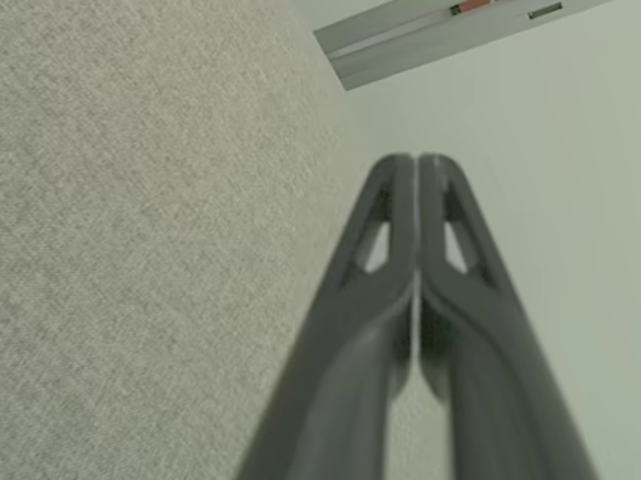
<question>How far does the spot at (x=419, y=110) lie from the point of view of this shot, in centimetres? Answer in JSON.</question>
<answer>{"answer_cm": 81.3}</answer>
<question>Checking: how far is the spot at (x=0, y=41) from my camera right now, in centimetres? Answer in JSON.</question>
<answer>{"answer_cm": 21.8}</answer>
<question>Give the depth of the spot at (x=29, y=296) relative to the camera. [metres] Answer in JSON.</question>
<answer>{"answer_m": 0.211}</answer>
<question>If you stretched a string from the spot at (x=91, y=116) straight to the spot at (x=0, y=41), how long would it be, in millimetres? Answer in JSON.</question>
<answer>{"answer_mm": 37}</answer>
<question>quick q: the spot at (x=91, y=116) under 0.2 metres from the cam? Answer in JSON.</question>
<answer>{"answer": false}</answer>
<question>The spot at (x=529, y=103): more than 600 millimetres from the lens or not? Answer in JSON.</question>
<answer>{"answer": true}</answer>
